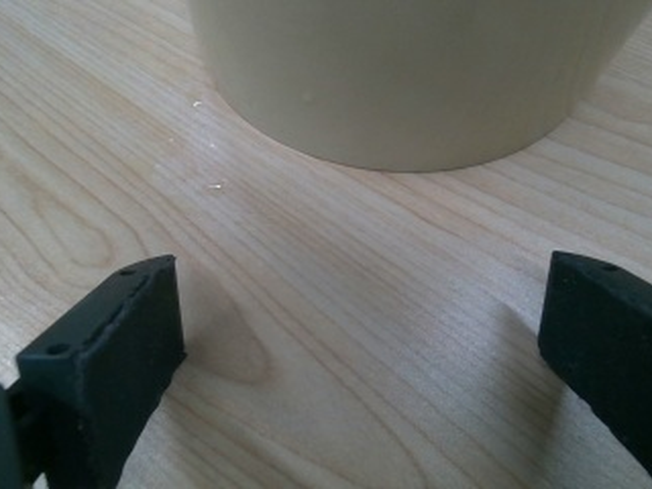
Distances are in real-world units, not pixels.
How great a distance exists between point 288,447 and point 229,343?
0.026 m

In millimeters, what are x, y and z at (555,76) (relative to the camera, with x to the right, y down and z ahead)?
(55, -40, 105)

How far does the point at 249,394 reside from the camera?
0.095 metres

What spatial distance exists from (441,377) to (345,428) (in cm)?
2.4

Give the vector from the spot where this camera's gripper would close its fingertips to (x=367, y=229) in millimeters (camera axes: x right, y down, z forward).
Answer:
(3, -13, 3)

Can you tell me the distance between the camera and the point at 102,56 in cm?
14.6

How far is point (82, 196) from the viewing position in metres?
0.119

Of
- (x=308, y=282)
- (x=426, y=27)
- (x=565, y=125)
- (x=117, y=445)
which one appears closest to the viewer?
(x=117, y=445)

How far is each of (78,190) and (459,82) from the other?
0.102m

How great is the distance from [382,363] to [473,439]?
24 millimetres

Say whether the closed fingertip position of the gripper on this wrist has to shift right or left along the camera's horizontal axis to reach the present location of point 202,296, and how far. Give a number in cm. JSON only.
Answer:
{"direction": "left", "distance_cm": 3.8}

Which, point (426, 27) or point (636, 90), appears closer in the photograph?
point (426, 27)

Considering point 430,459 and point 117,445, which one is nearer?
point 117,445

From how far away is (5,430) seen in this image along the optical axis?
5.0 centimetres

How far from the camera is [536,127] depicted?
12.1 cm

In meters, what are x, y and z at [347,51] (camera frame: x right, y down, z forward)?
(0.004, -0.040, 0.092)

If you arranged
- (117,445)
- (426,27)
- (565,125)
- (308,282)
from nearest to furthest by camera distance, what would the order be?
(117,445) < (426,27) < (308,282) < (565,125)

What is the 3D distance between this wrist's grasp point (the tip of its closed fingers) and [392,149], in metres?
0.035

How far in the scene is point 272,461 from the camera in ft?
0.292

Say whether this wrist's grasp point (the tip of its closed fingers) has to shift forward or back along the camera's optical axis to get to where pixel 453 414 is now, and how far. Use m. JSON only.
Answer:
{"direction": "back", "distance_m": 0.019}

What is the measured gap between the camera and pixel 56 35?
15.0 centimetres

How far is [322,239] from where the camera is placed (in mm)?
114

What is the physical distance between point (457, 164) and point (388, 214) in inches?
0.99

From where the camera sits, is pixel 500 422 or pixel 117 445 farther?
pixel 500 422

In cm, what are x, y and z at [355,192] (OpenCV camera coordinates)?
(0.8, -1.4, 12.1)

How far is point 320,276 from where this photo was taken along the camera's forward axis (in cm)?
10.9

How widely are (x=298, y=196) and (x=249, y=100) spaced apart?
1.21 inches
